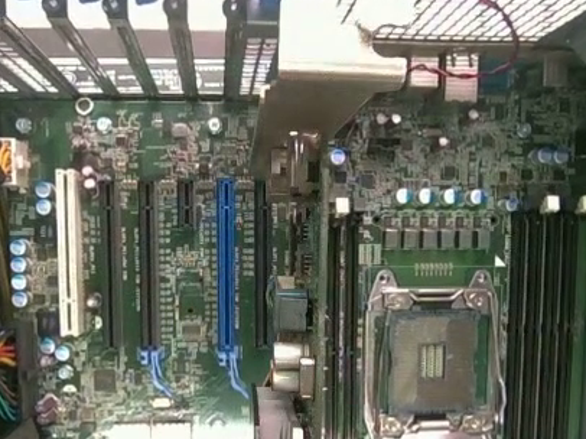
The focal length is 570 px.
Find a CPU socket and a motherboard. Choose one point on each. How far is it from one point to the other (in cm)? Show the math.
CPU socket: at (432, 364), depth: about 32.1 cm
Motherboard: at (165, 267), depth: about 30.9 cm
Offset across the image: about 15.9 cm
Depth offset = 32.1 - 30.9 = 1.2 cm
Distance = sqrt(offset across the image^2 + depth offset^2) = sqrt(15.9^2 + 1.2^2) = 15.9 cm
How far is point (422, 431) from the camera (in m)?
0.32
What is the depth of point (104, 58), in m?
0.24
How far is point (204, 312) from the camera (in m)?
0.31
